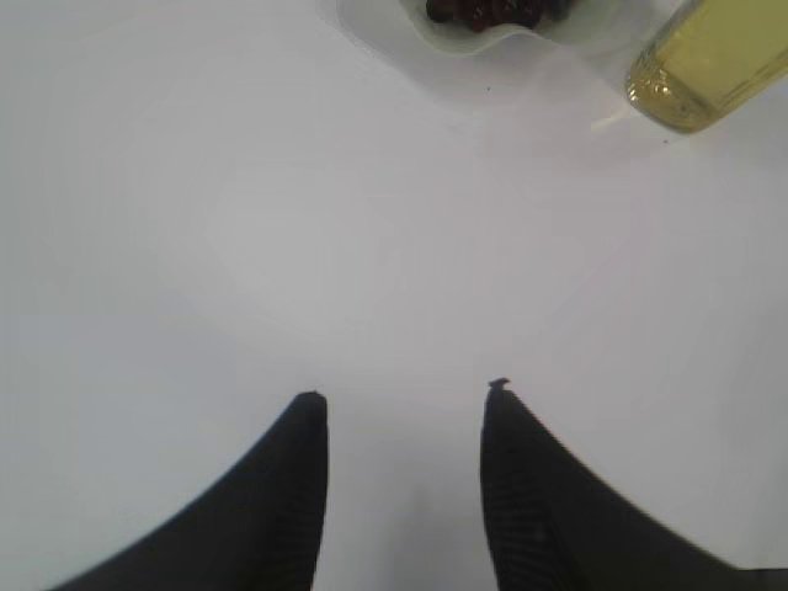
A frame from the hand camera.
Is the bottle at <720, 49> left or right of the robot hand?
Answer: Looks like right.
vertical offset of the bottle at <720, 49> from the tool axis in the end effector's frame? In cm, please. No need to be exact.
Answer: The bottle at <720, 49> is 7cm up.
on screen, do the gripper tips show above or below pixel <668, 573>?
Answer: In the image, the gripper tips are above pixel <668, 573>.
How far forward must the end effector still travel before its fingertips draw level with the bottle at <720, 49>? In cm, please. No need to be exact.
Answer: The bottle at <720, 49>: 23cm.
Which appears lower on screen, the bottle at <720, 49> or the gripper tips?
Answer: The gripper tips are lower in the 2D image.
